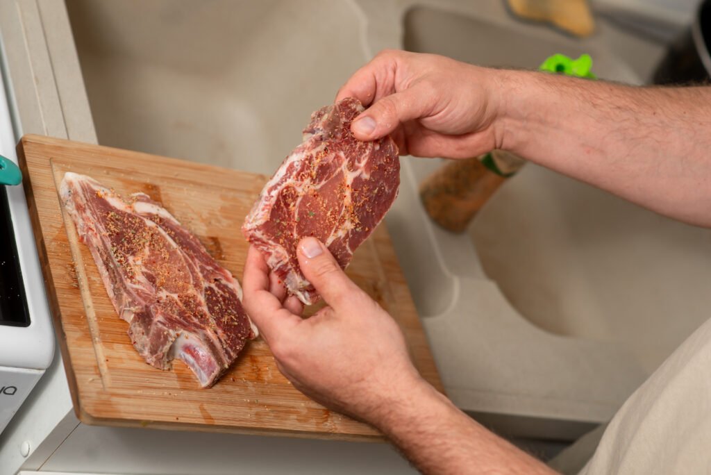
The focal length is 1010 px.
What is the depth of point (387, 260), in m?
0.999
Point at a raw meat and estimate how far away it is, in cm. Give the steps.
Pixel: (160, 279)
Edge pixels: (70, 173), (230, 362)
Span in the image = √((230 − 70)² + (362 − 173)²) = 248 px
Physical span ≈ 20.0 cm
Depth = focal length × physical span ÷ span in the image = 1010 × 20.0 ÷ 248 = 81.5 cm
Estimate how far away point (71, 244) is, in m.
0.802
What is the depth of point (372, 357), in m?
0.763
